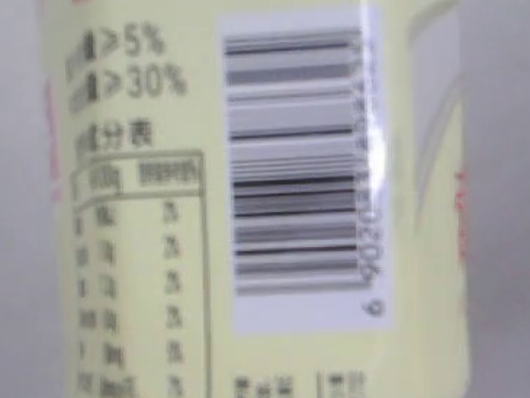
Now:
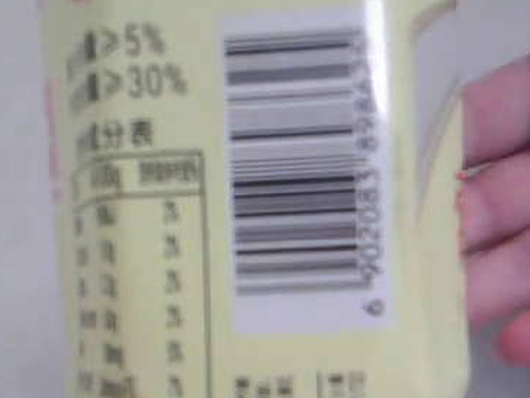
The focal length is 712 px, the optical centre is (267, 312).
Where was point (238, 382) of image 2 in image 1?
moved
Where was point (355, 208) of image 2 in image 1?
moved
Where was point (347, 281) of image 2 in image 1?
moved
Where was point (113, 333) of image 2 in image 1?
moved
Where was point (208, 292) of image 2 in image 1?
moved
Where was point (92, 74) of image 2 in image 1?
moved
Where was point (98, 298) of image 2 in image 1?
moved
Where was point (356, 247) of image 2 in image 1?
moved
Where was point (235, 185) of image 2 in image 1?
moved
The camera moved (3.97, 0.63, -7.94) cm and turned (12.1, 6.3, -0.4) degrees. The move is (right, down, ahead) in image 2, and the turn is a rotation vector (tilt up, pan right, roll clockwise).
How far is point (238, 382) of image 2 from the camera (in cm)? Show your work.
Same point in image 1: it moved, so can't triangulate
Estimated depth: about 8.1 cm
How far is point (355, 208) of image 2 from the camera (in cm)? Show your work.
Same point in image 1: it moved, so can't triangulate
Estimated depth: about 8.1 cm
